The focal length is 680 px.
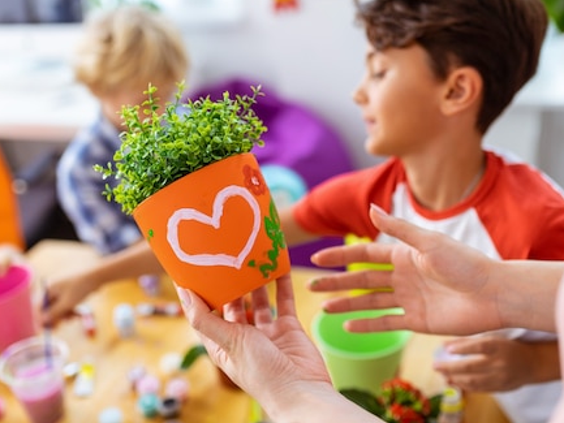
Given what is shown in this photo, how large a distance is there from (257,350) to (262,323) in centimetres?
11

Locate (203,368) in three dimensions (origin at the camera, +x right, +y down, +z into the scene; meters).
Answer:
(-0.13, 0.25, 1.09)

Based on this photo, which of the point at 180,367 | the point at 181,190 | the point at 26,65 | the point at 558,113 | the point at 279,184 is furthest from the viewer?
the point at 26,65

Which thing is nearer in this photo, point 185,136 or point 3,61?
point 185,136

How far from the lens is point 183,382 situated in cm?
105

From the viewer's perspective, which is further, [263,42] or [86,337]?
[263,42]

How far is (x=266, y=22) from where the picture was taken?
2552mm

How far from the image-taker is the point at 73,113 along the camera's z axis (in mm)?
2300

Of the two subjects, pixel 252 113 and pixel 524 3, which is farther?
pixel 524 3

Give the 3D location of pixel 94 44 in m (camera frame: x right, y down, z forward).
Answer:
(-0.47, -0.42, 1.67)

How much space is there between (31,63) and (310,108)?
1.23 m

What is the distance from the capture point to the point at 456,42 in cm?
111

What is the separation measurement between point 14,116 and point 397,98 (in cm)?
166

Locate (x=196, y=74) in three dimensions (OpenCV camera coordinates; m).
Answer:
(-0.35, -0.55, 2.72)

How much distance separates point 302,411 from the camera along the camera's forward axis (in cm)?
70

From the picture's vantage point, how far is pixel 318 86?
2.58 meters

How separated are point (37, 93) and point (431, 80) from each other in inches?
74.0

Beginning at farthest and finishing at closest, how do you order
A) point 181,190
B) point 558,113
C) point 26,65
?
point 26,65
point 558,113
point 181,190

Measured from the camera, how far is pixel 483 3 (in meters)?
1.10

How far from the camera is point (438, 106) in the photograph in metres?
1.14

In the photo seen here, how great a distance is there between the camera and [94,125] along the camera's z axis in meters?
1.70

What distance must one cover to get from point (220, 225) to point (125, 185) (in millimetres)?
108

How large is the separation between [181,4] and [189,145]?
218 centimetres
